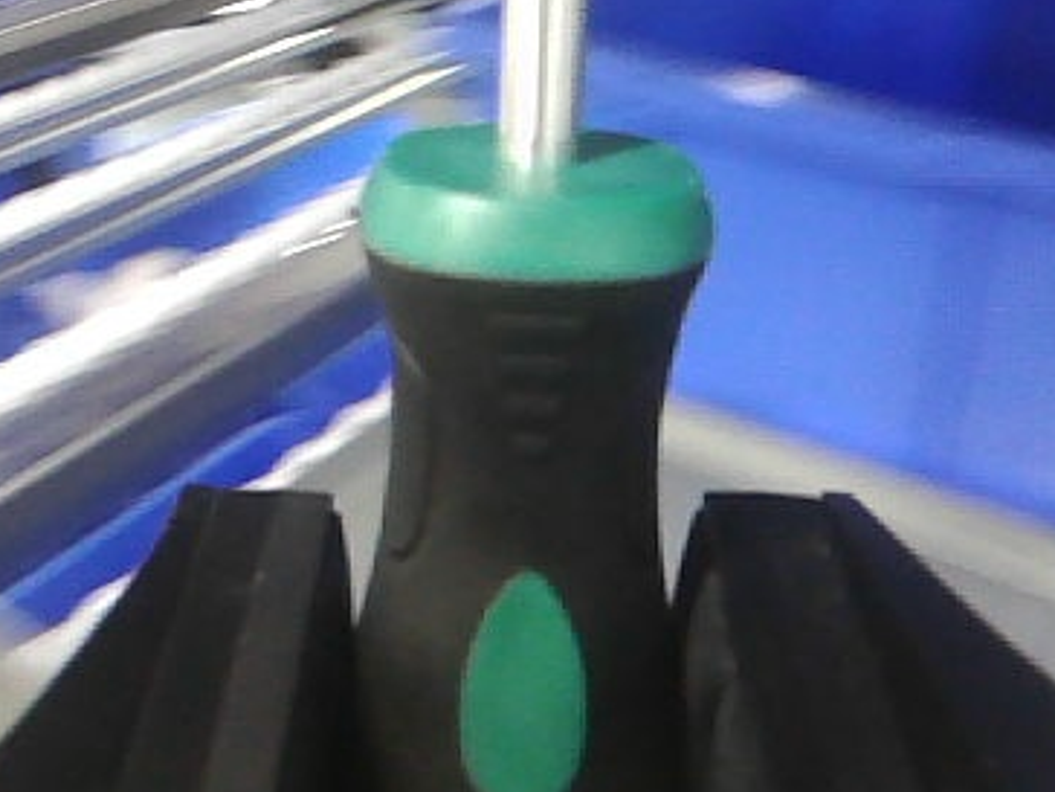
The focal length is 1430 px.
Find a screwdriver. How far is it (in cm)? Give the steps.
Position in the image: (540, 245)
Endpoints: (371, 259), (702, 263)
Size in pixels = √((702 - 371)² + (263 - 259)²) = 331 px
True size ≈ 2.4 cm
Distance = focal length · true size / size in pixels = 1430 · 2.4 / 331 = 10.4 cm
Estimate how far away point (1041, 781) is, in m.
0.077
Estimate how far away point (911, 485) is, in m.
0.555
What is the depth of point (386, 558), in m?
0.096
